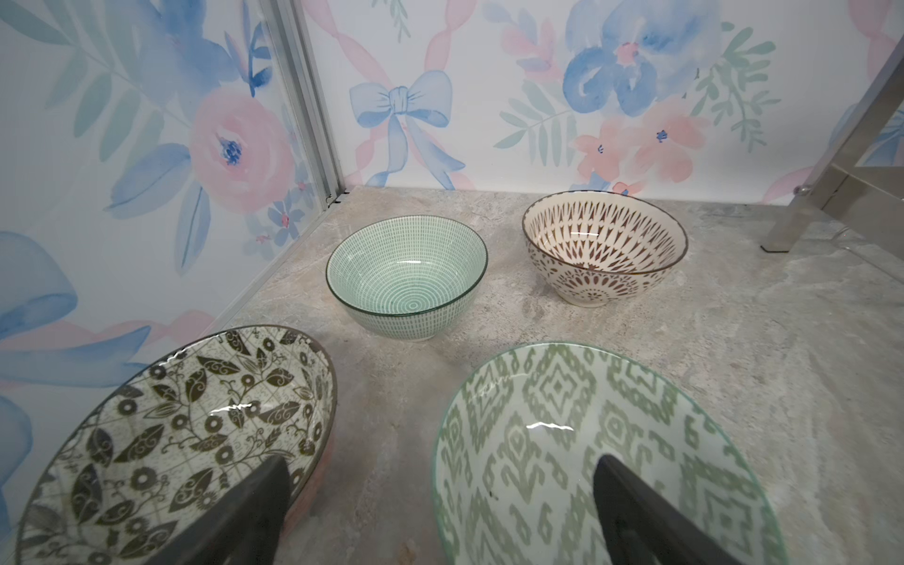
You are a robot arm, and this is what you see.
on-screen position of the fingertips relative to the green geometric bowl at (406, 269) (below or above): below
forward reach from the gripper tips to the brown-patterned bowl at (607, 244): 8 in
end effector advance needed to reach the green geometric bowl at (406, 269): 7 in
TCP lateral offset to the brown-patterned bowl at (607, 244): right 6 in
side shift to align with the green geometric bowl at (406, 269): left 1 in
